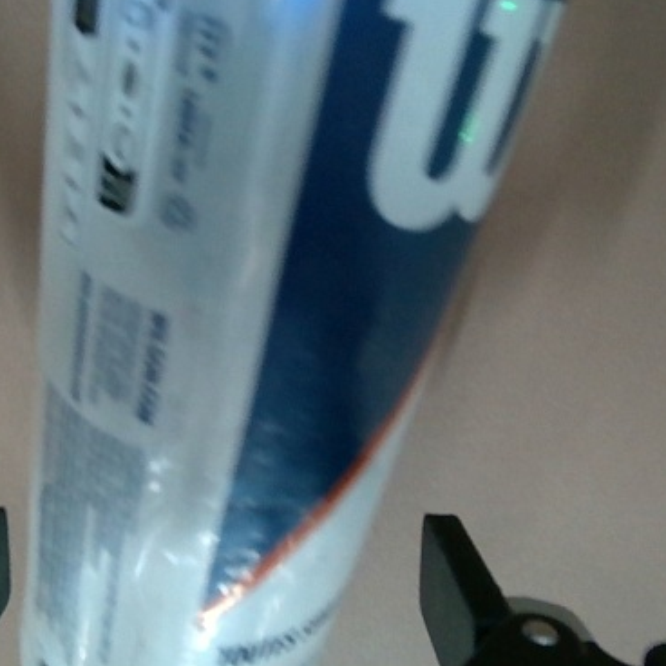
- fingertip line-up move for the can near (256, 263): 1.0 centimeters right, 7.1 centimeters up
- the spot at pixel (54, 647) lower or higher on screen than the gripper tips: lower
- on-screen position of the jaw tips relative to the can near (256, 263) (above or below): below
